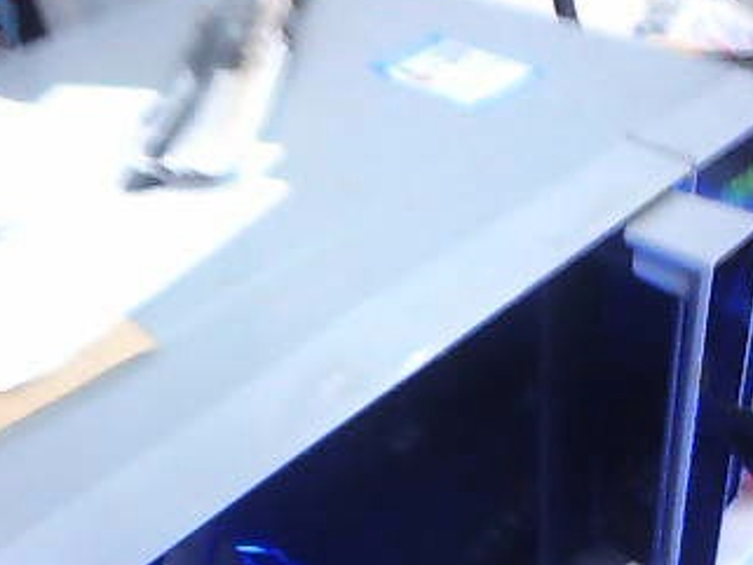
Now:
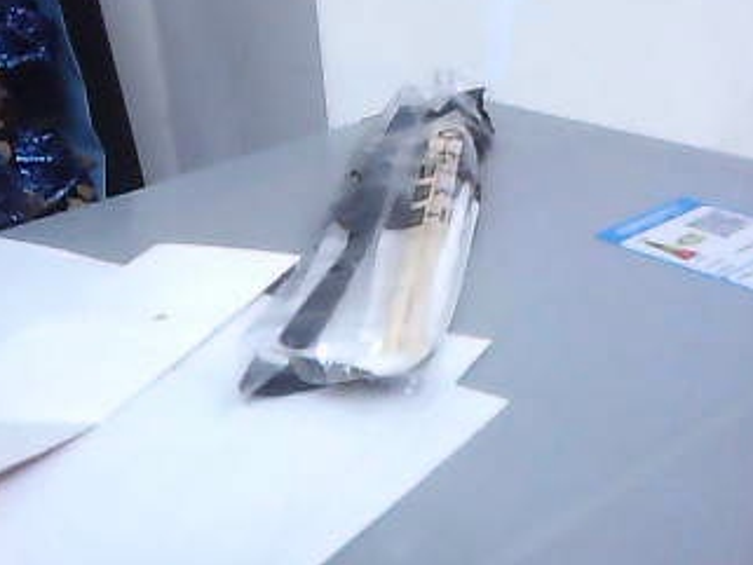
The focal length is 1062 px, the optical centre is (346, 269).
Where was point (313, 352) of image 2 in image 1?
[165, 161]
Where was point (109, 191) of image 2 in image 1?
[16, 35]
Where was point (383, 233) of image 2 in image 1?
[215, 72]
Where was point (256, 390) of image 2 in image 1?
[129, 186]
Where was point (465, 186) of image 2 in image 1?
[276, 33]
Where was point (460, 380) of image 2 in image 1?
[262, 174]
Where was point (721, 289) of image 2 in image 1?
[437, 104]
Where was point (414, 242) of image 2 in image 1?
[236, 79]
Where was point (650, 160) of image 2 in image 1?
[422, 3]
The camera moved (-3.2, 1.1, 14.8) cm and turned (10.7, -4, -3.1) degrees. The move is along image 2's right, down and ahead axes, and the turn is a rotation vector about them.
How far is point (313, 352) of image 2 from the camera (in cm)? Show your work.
In image 1: (165, 161)
Lens distortion: small
Corrected for the turn = (165, 161) rotated by (-10.7, 4, 3.1) degrees = (242, 352)
Disparity in x = 242 - 313 = -71 px
Pixels from centre = 242 - 346 = -104 px
Depth = (focal length * move right - pixels from centre * move ahead) / disparity = (1062 * (-3.2) - (-104) * 14.8) / (-71) = (-3398.4 - (-1539.2)) / (-71) = -1859.2 / (-71) = 26.2 cm
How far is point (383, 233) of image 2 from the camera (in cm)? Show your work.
In image 1: (215, 72)
Lens distortion: small
Corrected for the turn = (215, 72) rotated by (-10.7, 4, 3.1) degrees = (297, 268)
Disparity in x = 297 - 383 = -86 px
Pixels from centre = 297 - 346 = -49 px
Depth = (focal length * move right - pixels from centre * move ahead) / disparity = (1062 * (-3.2) - (-49) * 14.8) / (-86) = (-3398.4 - (-725.2)) / (-86) = -2673.2 / (-86) = 31.1 cm
